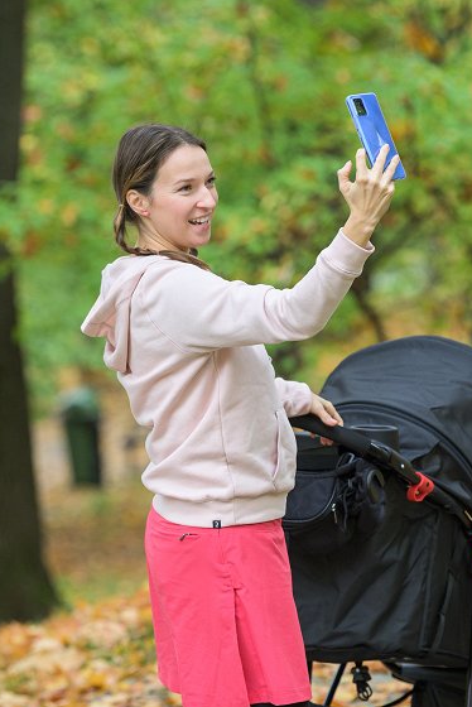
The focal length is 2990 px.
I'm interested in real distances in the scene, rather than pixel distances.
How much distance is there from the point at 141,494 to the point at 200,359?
130 ft

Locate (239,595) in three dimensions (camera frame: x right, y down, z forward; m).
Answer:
(0.01, 0.56, 6.93)

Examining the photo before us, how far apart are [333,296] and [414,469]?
160 centimetres

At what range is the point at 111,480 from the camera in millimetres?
53710

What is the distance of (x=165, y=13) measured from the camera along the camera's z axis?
94.8ft

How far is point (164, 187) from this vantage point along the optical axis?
692 cm

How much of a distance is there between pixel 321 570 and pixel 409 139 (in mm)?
11363

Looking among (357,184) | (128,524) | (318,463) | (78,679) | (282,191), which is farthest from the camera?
(128,524)

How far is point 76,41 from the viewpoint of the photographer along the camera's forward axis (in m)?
27.8

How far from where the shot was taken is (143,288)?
6.78 m

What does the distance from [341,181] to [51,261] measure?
24561 mm

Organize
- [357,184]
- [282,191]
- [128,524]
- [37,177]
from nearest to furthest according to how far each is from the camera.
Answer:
1. [357,184]
2. [282,191]
3. [37,177]
4. [128,524]

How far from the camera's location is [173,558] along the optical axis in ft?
23.0

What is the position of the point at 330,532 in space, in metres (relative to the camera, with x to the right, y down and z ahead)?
(0.24, 0.46, 7.74)

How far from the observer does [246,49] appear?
21.3 m

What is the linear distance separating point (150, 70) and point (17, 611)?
16.5ft

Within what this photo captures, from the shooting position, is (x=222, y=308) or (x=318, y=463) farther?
(x=318, y=463)

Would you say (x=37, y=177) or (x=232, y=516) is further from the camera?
(x=37, y=177)

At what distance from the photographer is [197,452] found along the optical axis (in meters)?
6.89

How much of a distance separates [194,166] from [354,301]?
13738mm

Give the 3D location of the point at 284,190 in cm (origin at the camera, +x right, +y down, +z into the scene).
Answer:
(30, -102, 1863)

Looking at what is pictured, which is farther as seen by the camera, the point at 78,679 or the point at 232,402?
the point at 78,679

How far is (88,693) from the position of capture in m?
13.5
